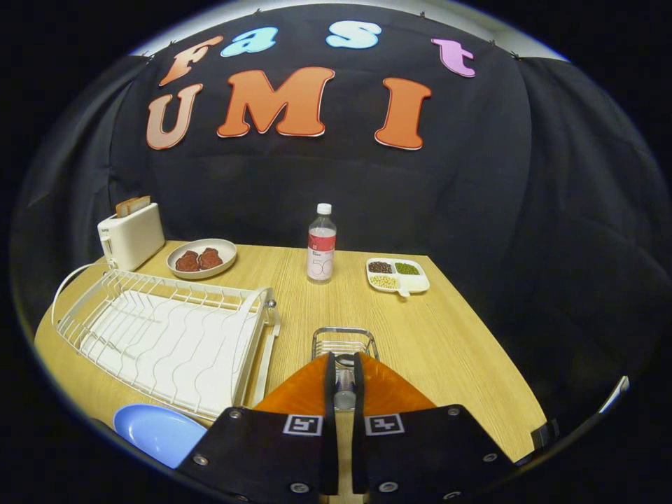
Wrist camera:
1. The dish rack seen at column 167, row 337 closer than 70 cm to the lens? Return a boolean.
true
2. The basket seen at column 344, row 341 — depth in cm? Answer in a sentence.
The camera is separated from the basket seen at column 344, row 341 by 34.6 cm.
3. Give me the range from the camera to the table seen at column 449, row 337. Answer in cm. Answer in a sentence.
The range from the camera to the table seen at column 449, row 337 is 35.7 cm.
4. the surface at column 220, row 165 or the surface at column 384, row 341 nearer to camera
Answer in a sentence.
Comparing the surface at column 220, row 165 and the surface at column 384, row 341, the smaller distance from the camera belongs to the surface at column 384, row 341.
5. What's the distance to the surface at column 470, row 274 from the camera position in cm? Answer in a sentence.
Along the camera's viewing axis, the surface at column 470, row 274 is 75.1 cm out.
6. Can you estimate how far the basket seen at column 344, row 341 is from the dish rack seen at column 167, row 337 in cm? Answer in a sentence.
The distance of the dish rack seen at column 167, row 337 from the basket seen at column 344, row 341 is about 30.9 cm.
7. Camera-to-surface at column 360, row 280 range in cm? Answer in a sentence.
From where the picture was taken, the surface at column 360, row 280 is about 52.9 cm away.
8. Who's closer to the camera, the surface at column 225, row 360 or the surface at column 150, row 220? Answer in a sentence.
Between the surface at column 225, row 360 and the surface at column 150, row 220, the one more in the foreground is the surface at column 225, row 360.
